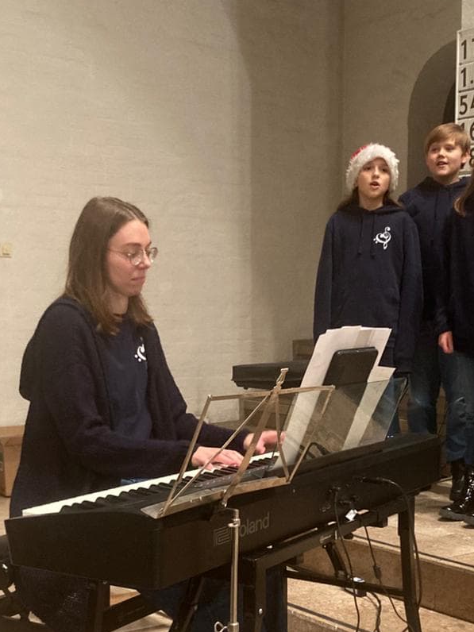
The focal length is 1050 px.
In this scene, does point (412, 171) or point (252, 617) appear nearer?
point (252, 617)

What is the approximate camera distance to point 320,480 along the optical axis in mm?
2128

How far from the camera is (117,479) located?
2.48m

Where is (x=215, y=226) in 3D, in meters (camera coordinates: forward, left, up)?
(7.55, 0.15, 0.63)

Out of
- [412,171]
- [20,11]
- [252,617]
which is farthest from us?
[412,171]

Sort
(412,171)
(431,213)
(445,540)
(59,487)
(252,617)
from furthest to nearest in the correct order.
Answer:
(412,171), (431,213), (445,540), (59,487), (252,617)

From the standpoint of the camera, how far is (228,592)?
2057 mm

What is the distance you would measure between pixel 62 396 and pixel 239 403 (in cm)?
292

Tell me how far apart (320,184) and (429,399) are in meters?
4.02

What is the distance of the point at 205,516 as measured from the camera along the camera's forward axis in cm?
184

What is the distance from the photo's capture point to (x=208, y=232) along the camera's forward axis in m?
7.50

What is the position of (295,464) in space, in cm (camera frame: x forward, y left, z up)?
(197, -11, -28)

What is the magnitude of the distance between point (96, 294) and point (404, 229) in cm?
196

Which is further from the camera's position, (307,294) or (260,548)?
(307,294)

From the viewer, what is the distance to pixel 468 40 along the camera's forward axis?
5026mm

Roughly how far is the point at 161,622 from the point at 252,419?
2.01 metres

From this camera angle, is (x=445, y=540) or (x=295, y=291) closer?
(x=445, y=540)

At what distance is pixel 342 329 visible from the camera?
6.78ft

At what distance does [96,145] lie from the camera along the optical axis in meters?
6.89

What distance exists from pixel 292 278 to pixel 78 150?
1995 mm

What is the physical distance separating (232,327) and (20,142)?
2.03 m

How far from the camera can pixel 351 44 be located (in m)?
8.09

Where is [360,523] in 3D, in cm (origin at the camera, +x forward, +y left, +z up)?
(229, -27, -46)
